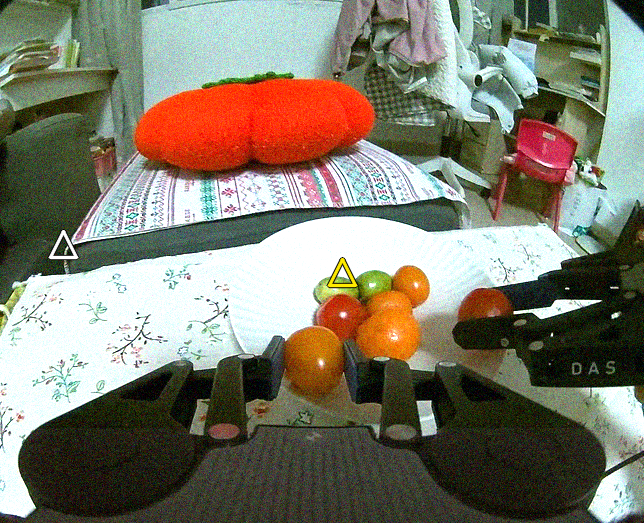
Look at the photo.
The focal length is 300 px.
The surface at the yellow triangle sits 27.8 centimetres from the camera.
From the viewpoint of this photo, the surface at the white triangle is 33.3 centimetres away.
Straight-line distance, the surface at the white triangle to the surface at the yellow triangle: 40.8 centimetres.
